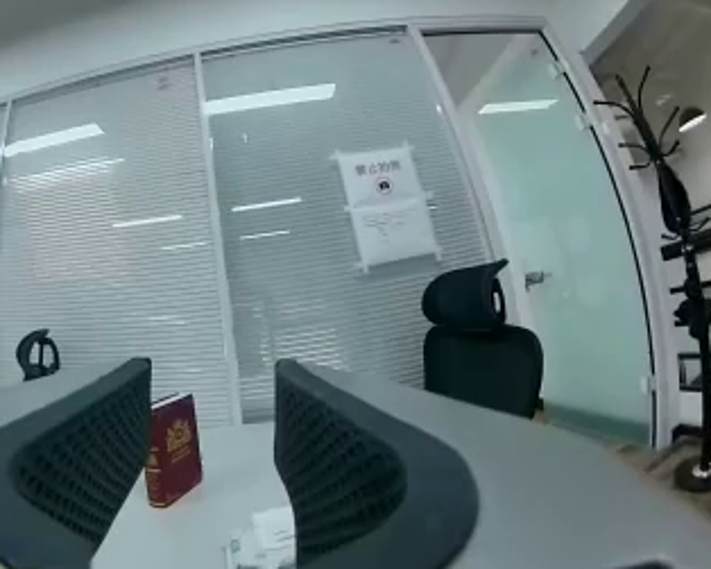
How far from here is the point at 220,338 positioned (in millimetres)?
1203

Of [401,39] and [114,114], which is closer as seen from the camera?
[114,114]

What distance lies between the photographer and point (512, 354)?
30.11 inches

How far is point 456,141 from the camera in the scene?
148.0cm

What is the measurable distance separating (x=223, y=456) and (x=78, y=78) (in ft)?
5.742

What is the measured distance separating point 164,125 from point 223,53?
0.466m

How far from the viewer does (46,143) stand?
1.029 m

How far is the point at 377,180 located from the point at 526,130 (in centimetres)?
86.7

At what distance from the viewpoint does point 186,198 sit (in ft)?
3.915

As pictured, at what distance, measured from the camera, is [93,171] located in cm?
109.5

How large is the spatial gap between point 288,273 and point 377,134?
68.4cm

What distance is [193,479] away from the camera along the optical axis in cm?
72.1

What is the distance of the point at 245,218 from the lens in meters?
1.248

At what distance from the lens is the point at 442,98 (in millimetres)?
1475

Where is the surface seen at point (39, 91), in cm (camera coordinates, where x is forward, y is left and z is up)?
(100.5, 150.0, 92.1)

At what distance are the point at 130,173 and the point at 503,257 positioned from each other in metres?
1.592

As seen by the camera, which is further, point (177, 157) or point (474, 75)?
point (474, 75)

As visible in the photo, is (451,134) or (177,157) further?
(451,134)

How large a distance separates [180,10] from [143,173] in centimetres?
94.9

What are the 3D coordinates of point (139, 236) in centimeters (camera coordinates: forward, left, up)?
(113.9, 82.2, 15.9)

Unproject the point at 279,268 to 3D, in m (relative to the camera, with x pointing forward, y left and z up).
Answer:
(1.269, 0.274, 0.054)
